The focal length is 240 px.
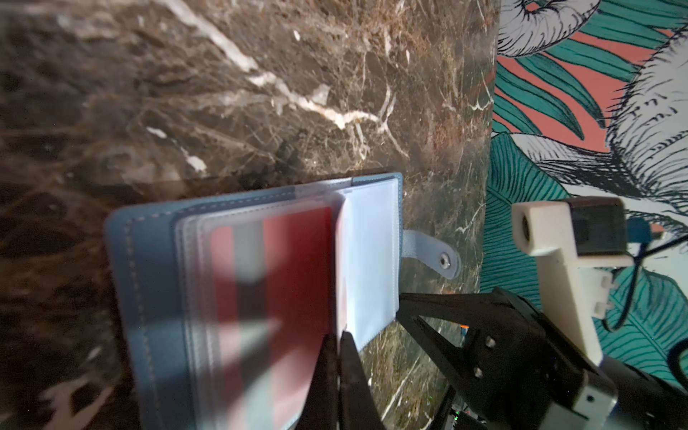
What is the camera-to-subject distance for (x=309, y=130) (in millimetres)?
113

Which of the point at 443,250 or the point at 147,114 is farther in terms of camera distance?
the point at 443,250

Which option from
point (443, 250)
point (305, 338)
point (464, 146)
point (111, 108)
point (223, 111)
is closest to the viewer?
point (111, 108)

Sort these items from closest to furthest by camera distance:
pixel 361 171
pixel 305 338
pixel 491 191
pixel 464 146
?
pixel 305 338 → pixel 361 171 → pixel 464 146 → pixel 491 191

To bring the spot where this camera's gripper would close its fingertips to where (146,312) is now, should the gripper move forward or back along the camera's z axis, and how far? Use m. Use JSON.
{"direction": "back", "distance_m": 0.027}

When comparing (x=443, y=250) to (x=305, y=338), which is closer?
(x=305, y=338)

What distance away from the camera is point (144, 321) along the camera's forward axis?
6.7 cm

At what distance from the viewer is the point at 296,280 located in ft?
0.346

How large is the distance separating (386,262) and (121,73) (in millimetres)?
154

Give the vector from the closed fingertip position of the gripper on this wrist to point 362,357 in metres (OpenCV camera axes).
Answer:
(0.019, 0.047, 0.074)

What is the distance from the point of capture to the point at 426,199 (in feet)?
0.764

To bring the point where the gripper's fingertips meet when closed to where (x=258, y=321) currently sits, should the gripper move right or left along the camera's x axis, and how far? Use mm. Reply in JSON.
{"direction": "left", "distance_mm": 29}

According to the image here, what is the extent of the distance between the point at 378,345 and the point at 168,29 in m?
0.204

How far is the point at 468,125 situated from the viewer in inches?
12.77

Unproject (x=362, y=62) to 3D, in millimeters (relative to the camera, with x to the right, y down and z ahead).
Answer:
(15, -78, 139)

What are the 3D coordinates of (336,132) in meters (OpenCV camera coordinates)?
(0.000, -0.037, 0.127)

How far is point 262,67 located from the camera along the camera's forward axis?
93 mm

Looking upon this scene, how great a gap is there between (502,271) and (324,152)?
23.05 inches

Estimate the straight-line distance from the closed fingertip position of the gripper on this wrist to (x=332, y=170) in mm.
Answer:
77

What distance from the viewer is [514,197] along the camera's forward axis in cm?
50.7

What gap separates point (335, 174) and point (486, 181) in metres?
0.422

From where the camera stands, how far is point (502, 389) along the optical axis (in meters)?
0.155

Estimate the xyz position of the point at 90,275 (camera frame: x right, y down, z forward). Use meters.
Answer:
(-0.063, 0.016, 0.062)

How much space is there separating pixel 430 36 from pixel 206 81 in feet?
0.671

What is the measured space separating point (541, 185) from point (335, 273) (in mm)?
543

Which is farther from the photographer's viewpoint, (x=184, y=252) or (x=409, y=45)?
(x=409, y=45)

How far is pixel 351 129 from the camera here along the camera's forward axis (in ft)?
0.449
